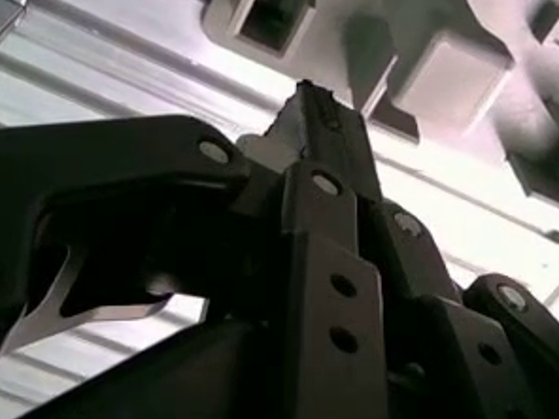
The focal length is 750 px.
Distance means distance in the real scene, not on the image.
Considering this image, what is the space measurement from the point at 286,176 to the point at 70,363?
0.40m

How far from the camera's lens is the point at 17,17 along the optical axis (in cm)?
34.4

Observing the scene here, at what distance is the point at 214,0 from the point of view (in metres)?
0.35

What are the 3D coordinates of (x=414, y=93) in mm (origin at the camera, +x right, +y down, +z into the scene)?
(40, -34, 219)

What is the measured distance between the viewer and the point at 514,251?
0.43 m

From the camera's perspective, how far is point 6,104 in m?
0.39

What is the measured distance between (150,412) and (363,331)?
0.093 feet

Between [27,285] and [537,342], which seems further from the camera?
[537,342]

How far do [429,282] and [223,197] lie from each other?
0.113 ft

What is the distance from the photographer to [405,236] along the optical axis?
0.13 meters

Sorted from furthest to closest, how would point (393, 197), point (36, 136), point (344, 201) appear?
point (393, 197), point (344, 201), point (36, 136)

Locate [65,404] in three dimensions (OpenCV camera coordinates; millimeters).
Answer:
(-20, 19, 72)

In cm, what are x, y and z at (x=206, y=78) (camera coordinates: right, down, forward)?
(-3.7, -6.6, 37.5)

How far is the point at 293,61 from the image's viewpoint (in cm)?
36.1

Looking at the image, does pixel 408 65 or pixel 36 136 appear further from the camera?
pixel 408 65

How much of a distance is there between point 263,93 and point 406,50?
15.6 centimetres

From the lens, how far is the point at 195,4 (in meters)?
0.35

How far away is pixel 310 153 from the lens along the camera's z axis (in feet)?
0.46

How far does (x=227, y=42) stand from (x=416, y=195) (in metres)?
0.14

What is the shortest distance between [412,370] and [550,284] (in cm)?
37.1

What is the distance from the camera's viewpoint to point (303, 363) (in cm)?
8.0

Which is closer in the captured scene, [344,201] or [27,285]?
[27,285]

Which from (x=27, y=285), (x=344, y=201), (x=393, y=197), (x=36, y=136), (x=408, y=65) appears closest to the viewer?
(x=27, y=285)
